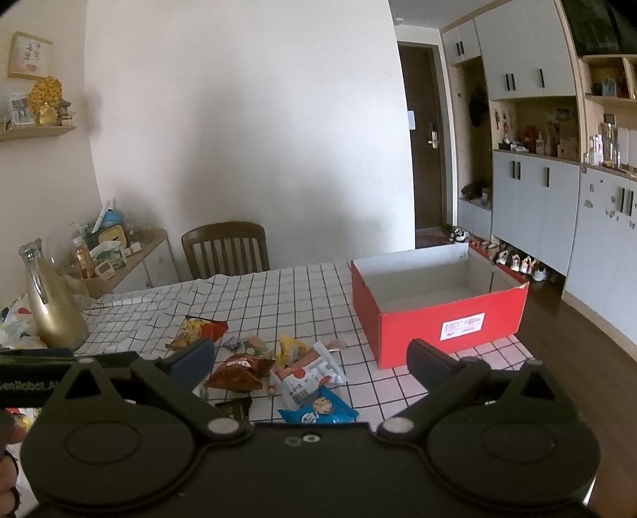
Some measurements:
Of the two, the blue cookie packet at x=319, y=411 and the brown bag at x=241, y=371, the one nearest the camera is the blue cookie packet.
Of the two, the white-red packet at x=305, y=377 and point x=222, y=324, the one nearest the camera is the white-red packet at x=305, y=377.
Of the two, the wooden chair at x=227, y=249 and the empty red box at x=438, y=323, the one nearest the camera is the empty red box.
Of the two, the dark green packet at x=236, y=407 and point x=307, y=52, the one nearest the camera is the dark green packet at x=236, y=407.
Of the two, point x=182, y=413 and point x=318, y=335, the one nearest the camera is point x=182, y=413.
